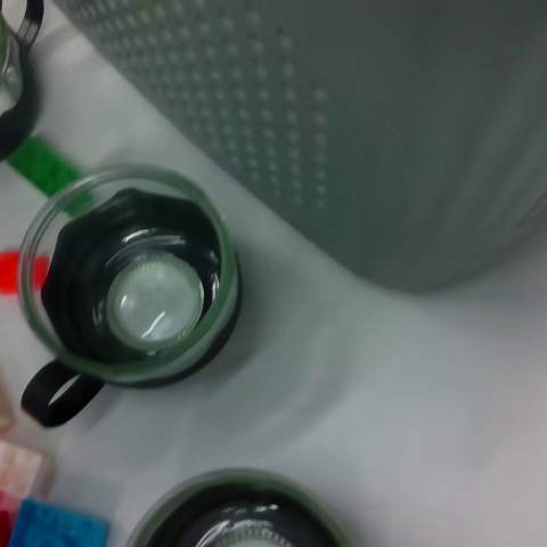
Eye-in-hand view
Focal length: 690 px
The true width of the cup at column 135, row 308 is 72mm.
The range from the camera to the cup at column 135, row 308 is 274mm.
